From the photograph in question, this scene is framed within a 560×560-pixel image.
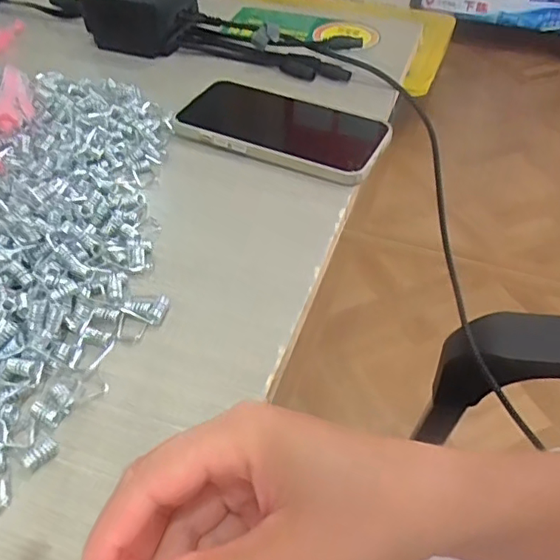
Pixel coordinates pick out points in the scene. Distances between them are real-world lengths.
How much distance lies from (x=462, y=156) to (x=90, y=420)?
1.65m

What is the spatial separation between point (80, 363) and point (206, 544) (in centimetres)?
11.2

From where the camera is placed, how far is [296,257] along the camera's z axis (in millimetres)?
328

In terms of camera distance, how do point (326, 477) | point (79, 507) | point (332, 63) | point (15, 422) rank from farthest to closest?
point (332, 63), point (15, 422), point (79, 507), point (326, 477)

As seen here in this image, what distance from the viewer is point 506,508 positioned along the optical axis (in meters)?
0.19

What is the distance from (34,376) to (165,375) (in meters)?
0.06

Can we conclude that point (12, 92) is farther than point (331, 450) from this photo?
Yes

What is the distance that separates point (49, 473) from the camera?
23.7 cm

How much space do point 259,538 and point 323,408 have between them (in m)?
0.89

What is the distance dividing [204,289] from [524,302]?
43.13 inches

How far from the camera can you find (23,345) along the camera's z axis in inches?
10.63

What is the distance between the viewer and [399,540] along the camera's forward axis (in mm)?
181

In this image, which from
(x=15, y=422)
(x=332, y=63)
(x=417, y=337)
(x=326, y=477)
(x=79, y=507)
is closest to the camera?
(x=326, y=477)

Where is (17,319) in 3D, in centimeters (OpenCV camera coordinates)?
(-12.7, 1.9, 27.4)

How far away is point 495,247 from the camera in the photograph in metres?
1.40

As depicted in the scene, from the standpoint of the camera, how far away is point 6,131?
37.4 cm

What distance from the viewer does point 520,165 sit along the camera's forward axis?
5.282ft

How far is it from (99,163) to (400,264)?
1074 millimetres

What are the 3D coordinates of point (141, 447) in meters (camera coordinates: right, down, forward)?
(-0.059, 0.072, 0.244)

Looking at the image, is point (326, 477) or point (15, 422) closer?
point (326, 477)

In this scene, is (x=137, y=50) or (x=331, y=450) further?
(x=137, y=50)

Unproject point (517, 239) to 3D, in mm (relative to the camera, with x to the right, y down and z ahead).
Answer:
(590, -100, 1414)

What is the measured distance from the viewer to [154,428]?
250mm
